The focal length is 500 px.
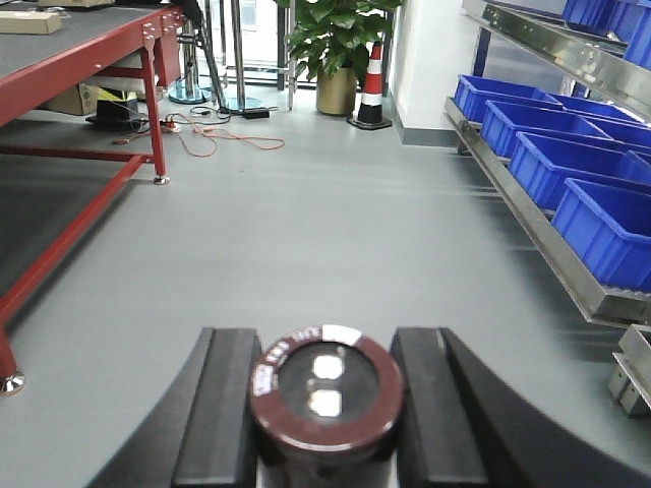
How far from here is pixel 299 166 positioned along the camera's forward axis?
111.14 inches

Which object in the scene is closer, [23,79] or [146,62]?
[23,79]

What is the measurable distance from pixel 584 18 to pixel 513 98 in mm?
458

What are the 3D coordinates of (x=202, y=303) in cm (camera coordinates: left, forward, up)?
(43.6, 173.6, -26.9)

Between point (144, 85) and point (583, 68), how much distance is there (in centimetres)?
176.7

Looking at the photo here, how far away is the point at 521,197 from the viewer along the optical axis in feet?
5.761

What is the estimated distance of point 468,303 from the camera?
1.820 meters

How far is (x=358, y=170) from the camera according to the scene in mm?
2832

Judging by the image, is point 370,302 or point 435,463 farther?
point 370,302

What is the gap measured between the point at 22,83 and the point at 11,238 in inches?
39.07

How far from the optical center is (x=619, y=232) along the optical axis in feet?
4.008

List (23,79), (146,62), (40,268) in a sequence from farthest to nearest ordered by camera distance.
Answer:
(146,62)
(40,268)
(23,79)

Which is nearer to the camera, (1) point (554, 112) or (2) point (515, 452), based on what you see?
(2) point (515, 452)

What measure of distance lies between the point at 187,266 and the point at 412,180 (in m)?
1.367

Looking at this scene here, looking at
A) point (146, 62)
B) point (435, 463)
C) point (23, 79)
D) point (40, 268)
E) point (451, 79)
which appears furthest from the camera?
point (451, 79)

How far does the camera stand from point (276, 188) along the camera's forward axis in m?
2.563

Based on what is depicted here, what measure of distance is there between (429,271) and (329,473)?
6.428 feet

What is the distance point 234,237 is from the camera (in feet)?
6.974

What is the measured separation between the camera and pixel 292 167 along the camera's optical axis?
2803mm

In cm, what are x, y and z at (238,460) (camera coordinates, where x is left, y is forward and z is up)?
(1.3, 7.3, -3.4)

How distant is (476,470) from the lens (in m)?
0.072

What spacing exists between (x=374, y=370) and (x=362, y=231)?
2140 millimetres

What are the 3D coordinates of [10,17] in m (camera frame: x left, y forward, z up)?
(1.083, 1.701, 0.712)
